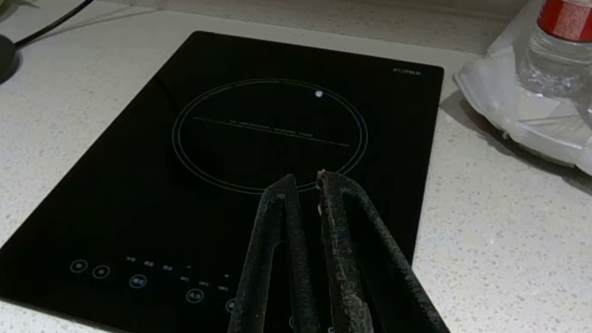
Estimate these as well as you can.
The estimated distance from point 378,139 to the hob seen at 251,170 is 13 cm.
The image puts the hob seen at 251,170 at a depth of 50 cm.
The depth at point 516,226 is 47 cm.
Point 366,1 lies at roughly 70 cm from the camera.
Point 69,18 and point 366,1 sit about 38 cm from each other.
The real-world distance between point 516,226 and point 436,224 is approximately 7 cm.
